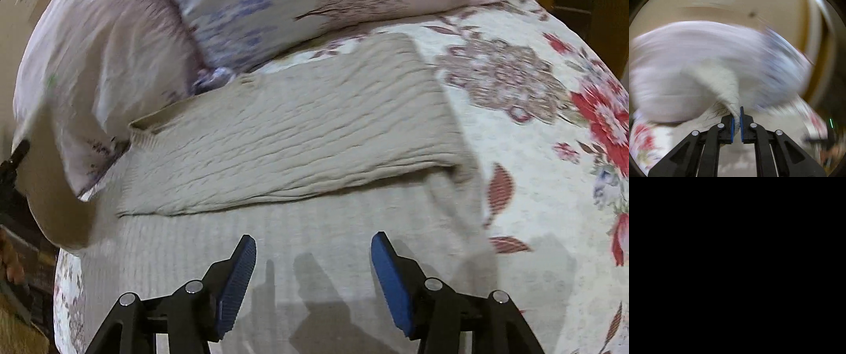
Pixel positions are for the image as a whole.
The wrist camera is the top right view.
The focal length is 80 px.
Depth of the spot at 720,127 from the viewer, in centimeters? 7.6 centimeters
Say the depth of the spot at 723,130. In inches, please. 3.0 inches
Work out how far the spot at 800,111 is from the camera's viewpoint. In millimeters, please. 471 millimeters
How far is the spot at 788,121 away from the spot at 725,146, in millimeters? 355 millimeters
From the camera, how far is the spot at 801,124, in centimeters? 35.3 centimeters
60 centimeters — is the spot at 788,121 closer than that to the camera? yes
